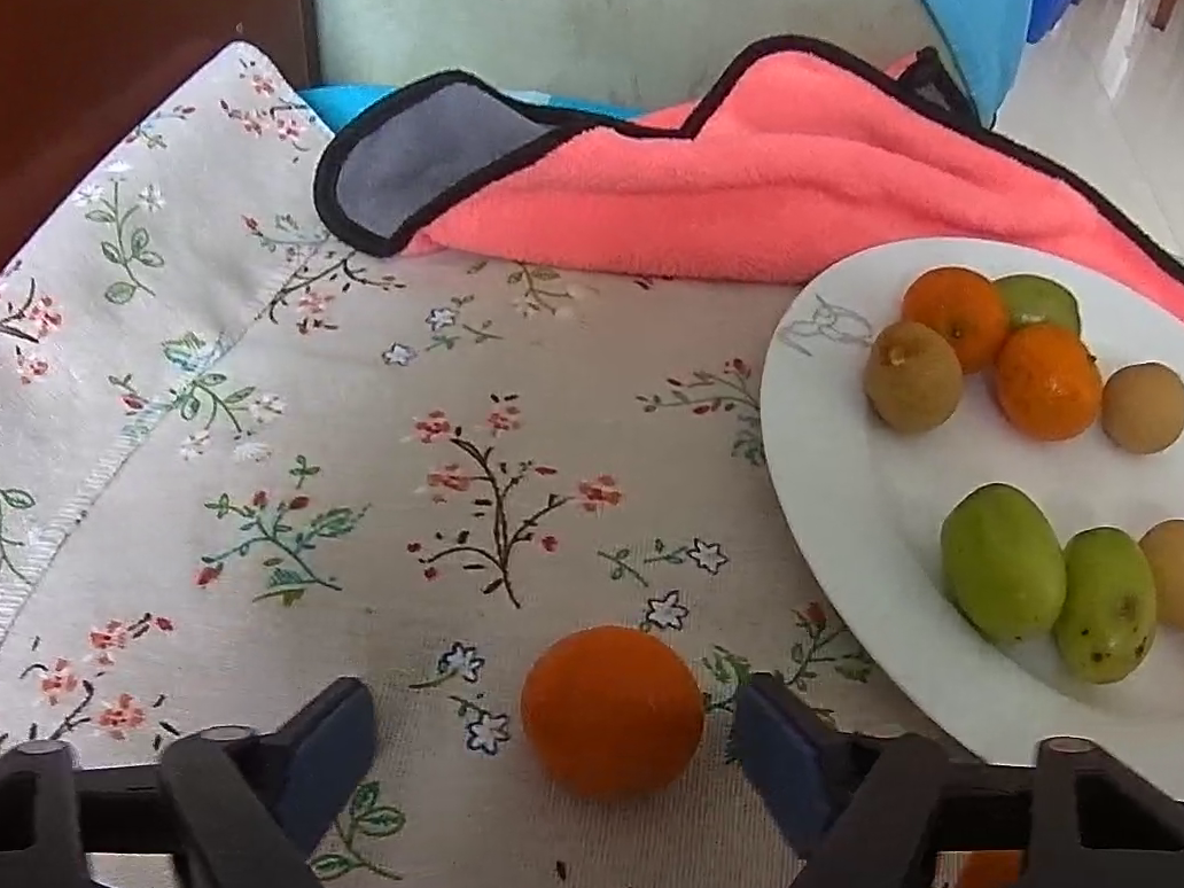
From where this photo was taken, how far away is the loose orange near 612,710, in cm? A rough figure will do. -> 15 cm
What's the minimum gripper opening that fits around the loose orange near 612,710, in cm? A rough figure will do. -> 3 cm
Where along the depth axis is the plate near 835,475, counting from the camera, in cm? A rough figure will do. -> 20 cm
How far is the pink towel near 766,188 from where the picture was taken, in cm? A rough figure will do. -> 26 cm
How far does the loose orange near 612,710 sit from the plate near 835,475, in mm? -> 89 mm
